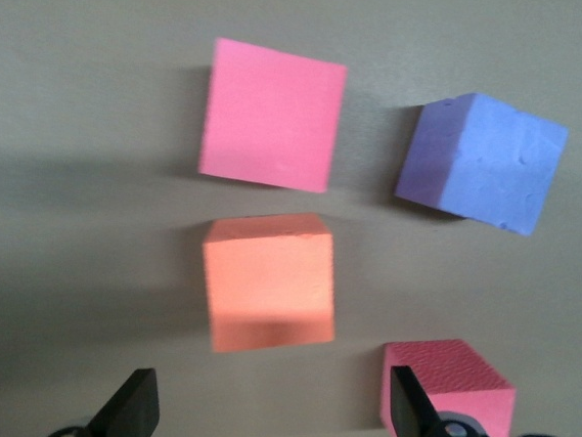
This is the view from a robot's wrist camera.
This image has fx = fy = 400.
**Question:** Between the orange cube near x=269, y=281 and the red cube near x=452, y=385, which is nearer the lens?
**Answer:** The orange cube.

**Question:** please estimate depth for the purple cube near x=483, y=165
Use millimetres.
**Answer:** 197 millimetres.

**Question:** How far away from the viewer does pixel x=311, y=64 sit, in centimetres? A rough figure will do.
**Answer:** 18 centimetres.

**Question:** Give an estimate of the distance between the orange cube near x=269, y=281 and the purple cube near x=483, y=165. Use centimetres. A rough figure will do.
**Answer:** 12 centimetres.

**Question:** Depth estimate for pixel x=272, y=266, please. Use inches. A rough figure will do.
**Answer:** 8 inches.

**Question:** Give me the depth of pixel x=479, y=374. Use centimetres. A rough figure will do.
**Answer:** 24 centimetres.

